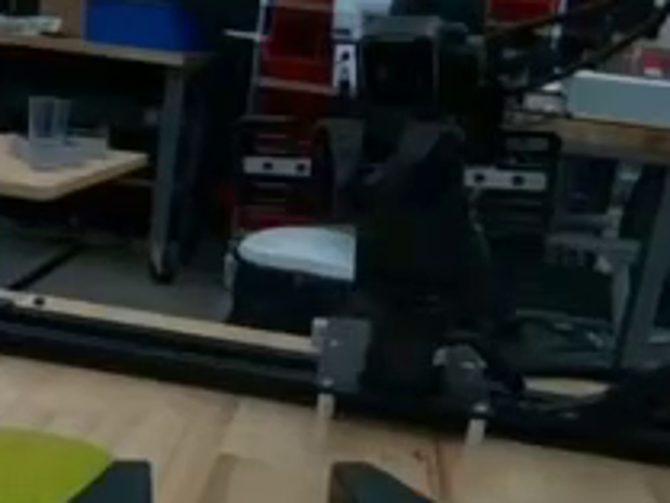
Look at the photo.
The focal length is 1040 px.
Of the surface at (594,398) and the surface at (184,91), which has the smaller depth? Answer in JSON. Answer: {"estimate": "surface at (594,398)"}
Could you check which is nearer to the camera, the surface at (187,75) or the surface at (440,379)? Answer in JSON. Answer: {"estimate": "surface at (440,379)"}
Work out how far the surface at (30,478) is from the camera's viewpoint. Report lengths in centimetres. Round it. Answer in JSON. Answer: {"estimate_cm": 52}
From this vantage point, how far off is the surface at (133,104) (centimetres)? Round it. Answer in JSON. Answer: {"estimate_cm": 480}
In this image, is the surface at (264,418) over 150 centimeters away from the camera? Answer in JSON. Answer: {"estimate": false}
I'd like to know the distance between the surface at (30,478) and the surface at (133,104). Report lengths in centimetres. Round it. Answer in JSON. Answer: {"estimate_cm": 442}
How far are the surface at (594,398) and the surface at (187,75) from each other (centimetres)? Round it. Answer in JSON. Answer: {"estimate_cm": 410}
